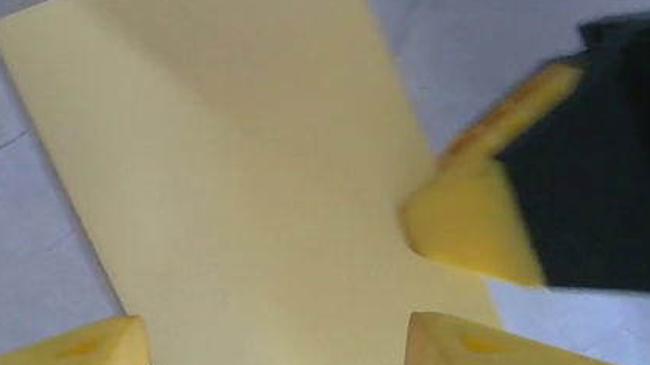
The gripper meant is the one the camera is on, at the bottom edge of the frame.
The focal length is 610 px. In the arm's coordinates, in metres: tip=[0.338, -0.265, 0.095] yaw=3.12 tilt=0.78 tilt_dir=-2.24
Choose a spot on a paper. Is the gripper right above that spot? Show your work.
Paper: pixel (234, 145)
Going straight down, the gripper lands at: (122, 288)
Offset right in the picture ~ 0.031 m
Offset up in the picture ~ 0.039 m
Picture right, in the arm's axes = (cos(yaw), sin(yaw)) = (cos(3.12), sin(3.12)) = (-1.000, 0.022)
Picture up, in the arm's axes = (-sin(yaw), cos(yaw)) = (-0.022, -1.000)
Move = offset right * picture right + offset up * picture up = 0.031 * (-1.000, 0.022) + 0.039 * (-0.022, -1.000) = (-0.032, -0.038) m
New position = tip + move = (0.338, -0.265) + (-0.032, -0.038) = (0.306, -0.303) m
Distance to move = sqrt((-0.032)**2 + (-0.038)**2) = 0.050 m
Lined up (within 0.02 m)? 0.050 >= 0.02, so no
